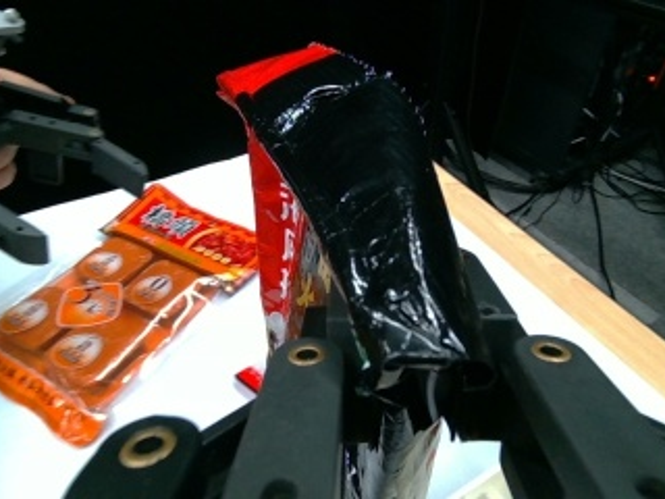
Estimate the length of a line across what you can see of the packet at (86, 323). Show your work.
Actual size ≈ 25.1 cm
Endpoints: (13, 400), (196, 209)
Size in pixels = √((196 − 13)² + (400 − 209)²) = 265 px
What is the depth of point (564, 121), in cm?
153.0
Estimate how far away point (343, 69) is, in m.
0.096
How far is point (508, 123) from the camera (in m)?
1.642
